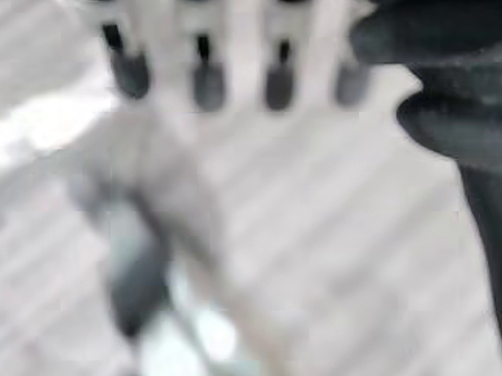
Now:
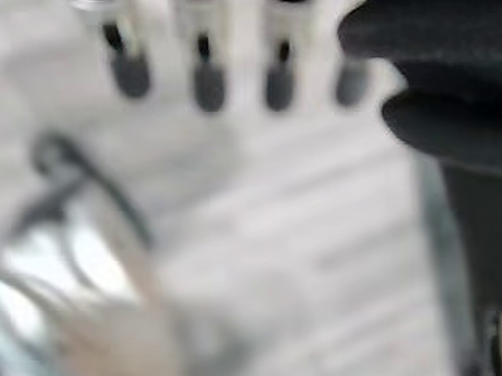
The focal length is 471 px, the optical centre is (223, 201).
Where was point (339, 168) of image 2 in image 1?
out of view
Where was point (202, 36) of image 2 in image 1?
on the gripper
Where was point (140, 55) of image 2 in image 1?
on the gripper
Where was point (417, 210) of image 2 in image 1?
out of view
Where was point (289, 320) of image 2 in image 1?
out of view
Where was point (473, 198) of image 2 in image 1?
on the gripper
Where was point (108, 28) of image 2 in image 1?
on the gripper
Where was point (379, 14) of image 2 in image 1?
on the gripper
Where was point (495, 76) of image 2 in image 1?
on the gripper
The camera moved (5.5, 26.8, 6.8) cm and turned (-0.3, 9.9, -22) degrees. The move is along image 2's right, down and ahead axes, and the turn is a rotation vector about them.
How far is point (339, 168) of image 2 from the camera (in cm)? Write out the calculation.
Same point in image 1: out of view, so can't triangulate
Depth ≈ 66.0 cm
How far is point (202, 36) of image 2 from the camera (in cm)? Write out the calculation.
Same point in image 1: it moves with the camera, so can't triangulate
Depth ≈ 15.8 cm
